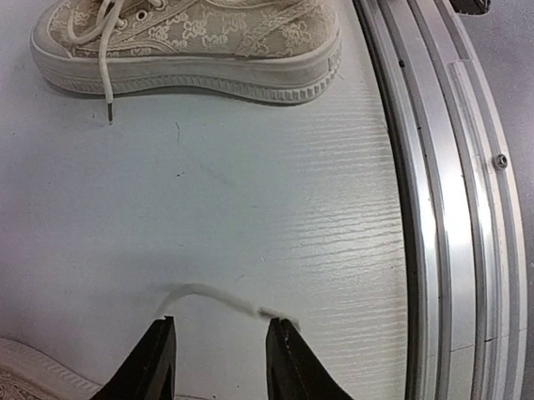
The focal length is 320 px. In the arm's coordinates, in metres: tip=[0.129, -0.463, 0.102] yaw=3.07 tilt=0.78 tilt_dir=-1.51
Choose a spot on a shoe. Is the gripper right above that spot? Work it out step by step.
Shoe: pixel (221, 26)
Spot straight below the gripper: (247, 303)
Gap right in the image: about -0.007 m
Gap up in the image: about 0.154 m
Image right, in the arm's axes = (cos(yaw), sin(yaw)) = (cos(3.07), sin(3.07)) = (-0.997, 0.072)
Image up, in the arm's axes = (-sin(yaw), cos(yaw)) = (-0.072, -0.997)
Move = gap right * image right + gap up * image up = -0.007 * (-0.997, 0.072) + 0.154 * (-0.072, -0.997) = (-0.004, -0.154) m
Goal = tip + move = (0.129, -0.463) + (-0.004, -0.154) = (0.125, -0.617) m
Distance to move = sqrt((-0.004)^2 + (-0.154)^2) = 0.154 m
Lined up (within 0.02 m)? 0.154 >= 0.02, so no
